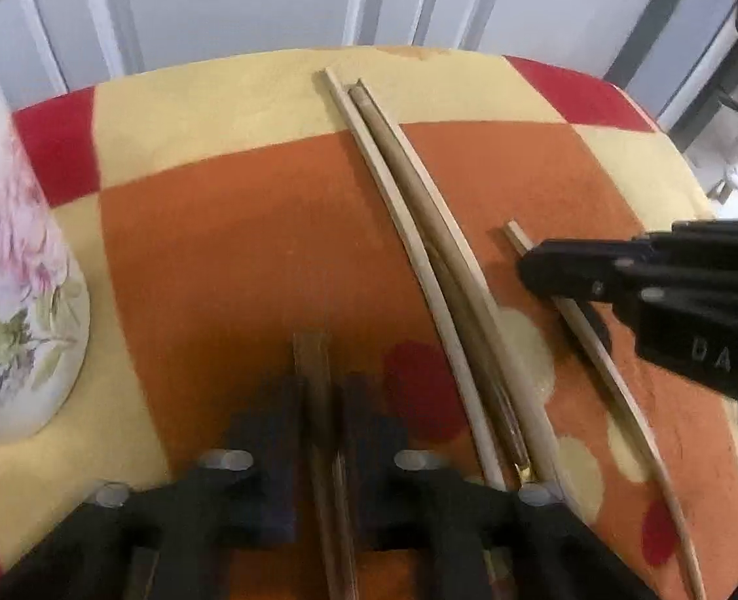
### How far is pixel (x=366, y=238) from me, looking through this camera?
15.4 centimetres

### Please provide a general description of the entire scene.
Several slender wooden sticks, some pale and some brown, lie on a surface covered by an orange, yellow and red patterned cloth. Black gripper parts reach in from the bottom and the right, and a white object with a floral design stands at the left. Pale panelling is visible in the background.

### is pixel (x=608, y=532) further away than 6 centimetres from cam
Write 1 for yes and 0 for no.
1

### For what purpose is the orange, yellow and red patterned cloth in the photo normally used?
Covering a table

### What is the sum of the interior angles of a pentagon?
540 degrees

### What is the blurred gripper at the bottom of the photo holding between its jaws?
A thin wooden stick

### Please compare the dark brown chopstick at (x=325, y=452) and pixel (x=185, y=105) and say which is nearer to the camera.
the dark brown chopstick at (x=325, y=452)

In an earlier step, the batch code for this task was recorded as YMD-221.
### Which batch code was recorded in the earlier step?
The recorded batch code was YMD-221.

